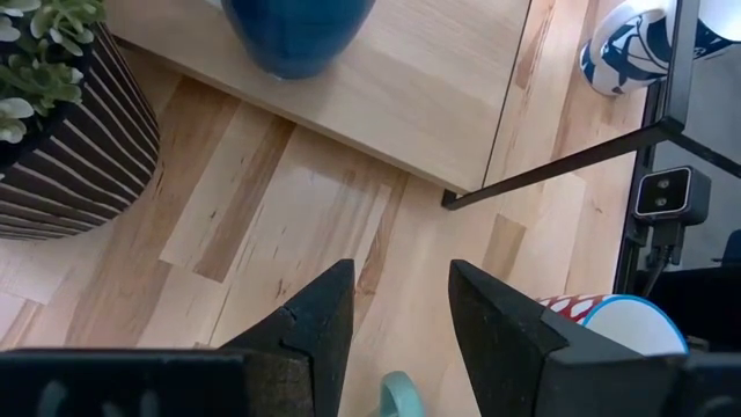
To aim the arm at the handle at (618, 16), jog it 8.2 inches to the right and 4.2 inches up.
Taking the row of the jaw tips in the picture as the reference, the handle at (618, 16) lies above it.
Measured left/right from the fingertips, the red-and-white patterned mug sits 5.4 inches to the right.
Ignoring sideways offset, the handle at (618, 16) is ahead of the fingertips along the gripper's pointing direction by 10.9 inches.
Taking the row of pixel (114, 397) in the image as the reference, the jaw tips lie above it.
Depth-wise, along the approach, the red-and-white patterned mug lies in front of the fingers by 3.4 inches.
